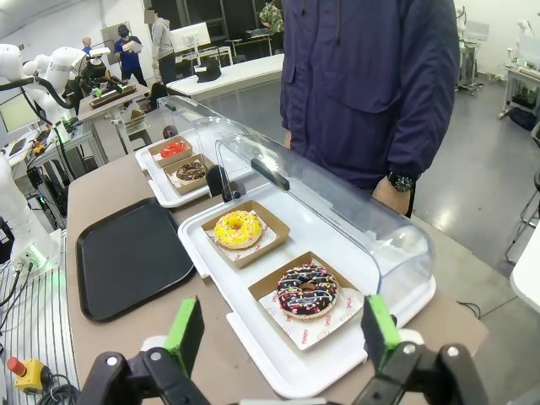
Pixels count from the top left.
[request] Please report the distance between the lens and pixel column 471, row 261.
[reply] 133.7 cm
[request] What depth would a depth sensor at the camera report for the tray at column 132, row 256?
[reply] 61.8 cm
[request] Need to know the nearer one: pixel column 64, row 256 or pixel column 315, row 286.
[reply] pixel column 315, row 286
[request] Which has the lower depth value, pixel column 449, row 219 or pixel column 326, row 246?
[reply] pixel column 326, row 246
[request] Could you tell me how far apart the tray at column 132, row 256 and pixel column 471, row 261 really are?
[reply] 154.6 cm
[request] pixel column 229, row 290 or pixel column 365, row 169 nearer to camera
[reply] pixel column 229, row 290
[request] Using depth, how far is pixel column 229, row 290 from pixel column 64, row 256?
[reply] 69.3 cm
